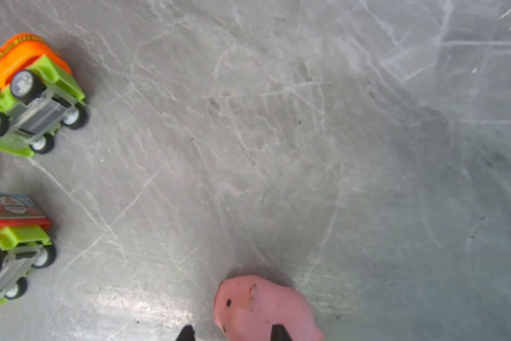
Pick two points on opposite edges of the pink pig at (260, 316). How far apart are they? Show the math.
Actual size ≈ 4.3 cm
Edges: (219, 327), (309, 305)
Size in the image = √((309 - 219)² + (327 - 305)²) = 93 px
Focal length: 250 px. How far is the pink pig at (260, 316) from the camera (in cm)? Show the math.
Distance = focal length · actual size / size in the image = 250 · 4.3 / 93 = 11.6 cm
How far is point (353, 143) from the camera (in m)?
0.130
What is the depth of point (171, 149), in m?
0.134
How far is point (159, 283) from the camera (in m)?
0.132
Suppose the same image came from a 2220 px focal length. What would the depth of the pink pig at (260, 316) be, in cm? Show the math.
Distance = focal length · actual size / size in the image = 2220 · 4.3 / 93 = 102.6 cm
